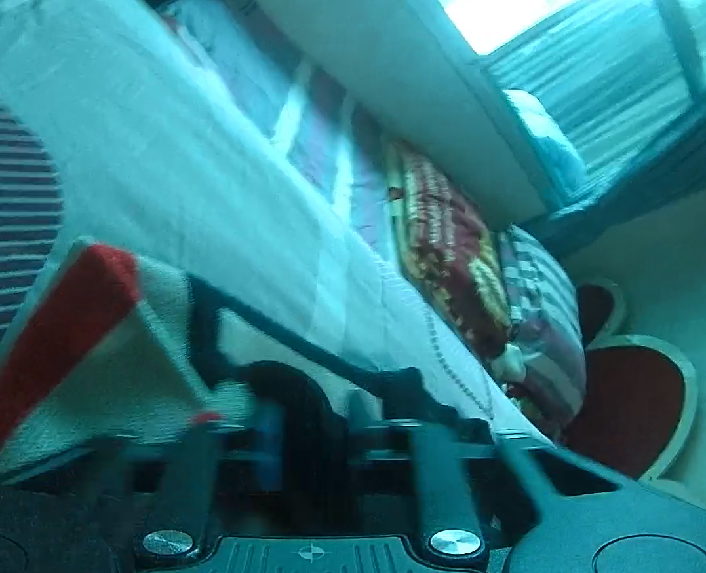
Input: Please tell me the depth of the point at column 417, row 187 as seen from the camera. Use metres.
Output: 1.4 meters
Input: What's the distance to the point at column 573, row 131 from the camera position, in metres?
Output: 2.7 meters
Input: Say the depth of the point at column 589, row 188. Use metres.
Output: 2.0 meters
Input: What's the camera depth reading for the point at column 271, row 44, in metres?
Output: 1.3 meters
Input: Depth order question: does the point at column 307, row 41 come after the point at column 444, row 283 going away from the camera?
Output: yes
Input: Checking: how far is the point at column 307, row 41 from the point at column 589, row 188, in metres?
Output: 1.4 meters
Input: Does the point at column 282, row 558 lie beyond 0.2 meters of the camera?
Output: no
Input: Could you tell me how far apart the point at column 417, row 187 and the point at column 444, row 283 really are, in metres?
Output: 0.3 meters
